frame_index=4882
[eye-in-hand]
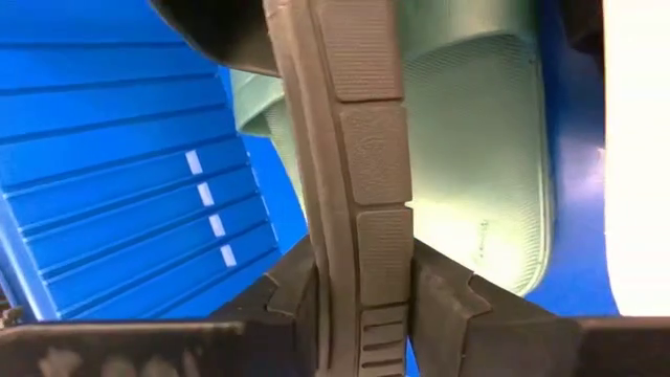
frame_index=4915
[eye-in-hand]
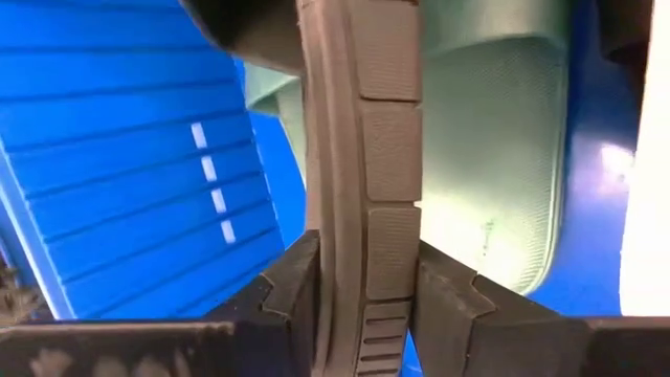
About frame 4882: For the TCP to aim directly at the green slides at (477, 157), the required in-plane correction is 64 mm to the right and 9 mm up.
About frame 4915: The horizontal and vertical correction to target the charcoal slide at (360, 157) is 4 mm to the left and 35 mm up.
